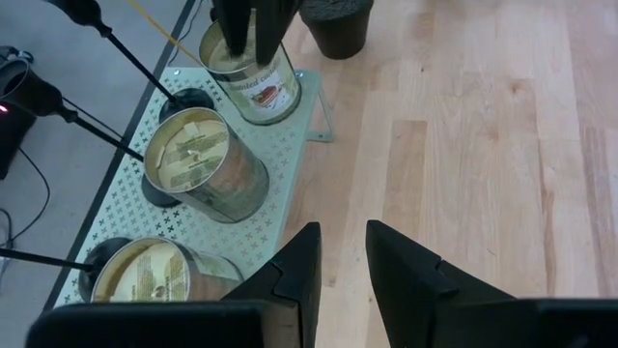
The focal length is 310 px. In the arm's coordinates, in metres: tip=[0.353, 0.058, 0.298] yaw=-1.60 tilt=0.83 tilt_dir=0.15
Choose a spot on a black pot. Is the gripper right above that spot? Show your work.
Black pot: pixel (335, 18)
Spot straight below the gripper: (369, 303)
Gap right in the image ~ -0.015 m
Gap up in the image ~ 0.362 m
Image right, in the arm's axes = (cos(yaw), sin(yaw)) = (cos(-1.60), sin(-1.60)) = (-0.029, -1.000)
Image up, in the arm's axes = (-sin(yaw), cos(yaw)) = (1.000, -0.029)
Move = gap right * image right + gap up * image up = -0.015 * (-0.029, -1.000) + 0.362 * (1.000, -0.029) = (0.362, 0.005) m
New position = tip + move = (0.353, 0.058) + (0.362, 0.005) = (0.715, 0.063) m
Length of the move = sqrt(0.362**2 + 0.005**2) = 0.362 m
Lined up (within 0.02 m)? 0.362 >= 0.02, so no
